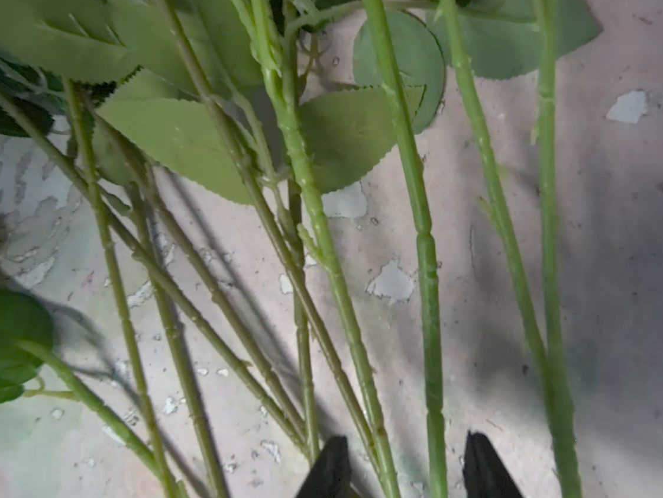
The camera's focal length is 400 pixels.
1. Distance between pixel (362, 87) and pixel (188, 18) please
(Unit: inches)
~2.3 in.
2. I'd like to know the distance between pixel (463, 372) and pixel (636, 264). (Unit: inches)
~2.6 in.
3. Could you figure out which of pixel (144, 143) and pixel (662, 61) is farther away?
Pixel (144, 143).
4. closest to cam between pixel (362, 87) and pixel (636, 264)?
Pixel (636, 264).
